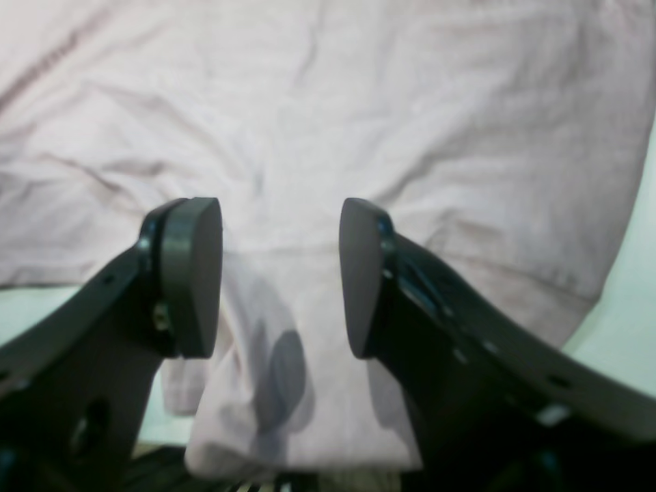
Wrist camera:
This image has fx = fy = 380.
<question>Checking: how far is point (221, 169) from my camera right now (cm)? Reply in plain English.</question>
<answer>The camera is 20.5 cm from point (221, 169).</answer>
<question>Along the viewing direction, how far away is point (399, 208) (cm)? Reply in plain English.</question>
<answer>18.8 cm, roughly.</answer>
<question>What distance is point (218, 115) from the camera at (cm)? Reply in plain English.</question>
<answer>Around 22.3 cm.</answer>
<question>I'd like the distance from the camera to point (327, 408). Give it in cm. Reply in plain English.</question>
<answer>Estimated at 17.0 cm.</answer>
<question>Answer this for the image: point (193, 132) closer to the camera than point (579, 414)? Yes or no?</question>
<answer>No</answer>
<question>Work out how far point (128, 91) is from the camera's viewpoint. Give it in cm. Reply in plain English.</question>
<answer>Approximately 25.6 cm.</answer>
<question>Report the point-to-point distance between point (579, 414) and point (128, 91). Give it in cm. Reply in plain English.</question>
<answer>30.0 cm or so.</answer>
